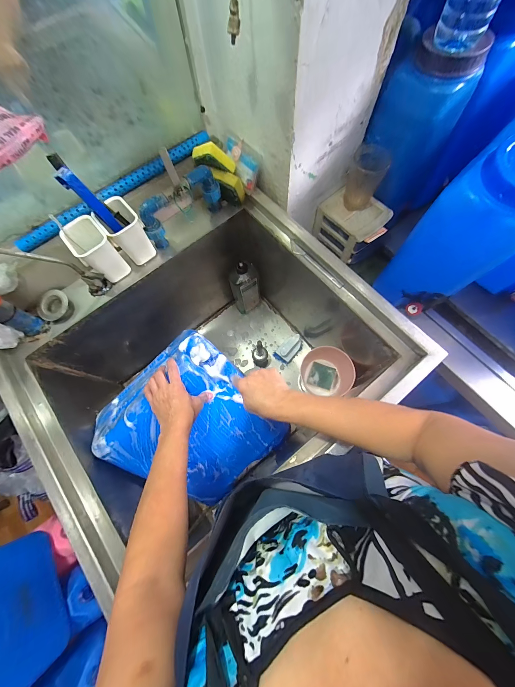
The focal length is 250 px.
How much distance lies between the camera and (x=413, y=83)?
0.52m

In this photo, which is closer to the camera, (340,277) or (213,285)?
(340,277)

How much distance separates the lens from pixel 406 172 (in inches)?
25.55

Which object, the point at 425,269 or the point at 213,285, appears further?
the point at 213,285

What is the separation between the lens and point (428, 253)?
54.7cm

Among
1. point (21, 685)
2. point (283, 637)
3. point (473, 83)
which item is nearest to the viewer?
point (283, 637)

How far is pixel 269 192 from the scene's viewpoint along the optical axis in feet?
2.11

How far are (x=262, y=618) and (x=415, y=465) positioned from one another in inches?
10.04

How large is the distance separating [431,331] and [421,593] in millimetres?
800

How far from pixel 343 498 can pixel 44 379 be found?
0.64 meters

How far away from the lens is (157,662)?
0.685 ft

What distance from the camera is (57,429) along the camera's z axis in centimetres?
50.9

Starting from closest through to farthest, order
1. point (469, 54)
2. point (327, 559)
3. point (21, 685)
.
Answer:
point (327, 559)
point (469, 54)
point (21, 685)

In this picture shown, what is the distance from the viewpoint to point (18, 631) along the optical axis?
24.60 inches

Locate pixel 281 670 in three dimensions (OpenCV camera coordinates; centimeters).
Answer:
(1.5, 20.2, 15.7)

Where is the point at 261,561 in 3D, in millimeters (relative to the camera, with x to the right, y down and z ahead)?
(4, 189, 221)

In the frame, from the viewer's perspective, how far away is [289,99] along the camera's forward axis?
0.43 meters

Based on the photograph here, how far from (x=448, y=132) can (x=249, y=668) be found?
978 mm

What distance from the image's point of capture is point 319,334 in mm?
924

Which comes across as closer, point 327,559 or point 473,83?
point 327,559

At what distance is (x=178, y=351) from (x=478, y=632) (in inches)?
21.21

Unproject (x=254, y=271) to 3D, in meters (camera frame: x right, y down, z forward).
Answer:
(-0.009, -0.227, 0.802)

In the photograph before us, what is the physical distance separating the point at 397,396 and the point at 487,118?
32.48 inches
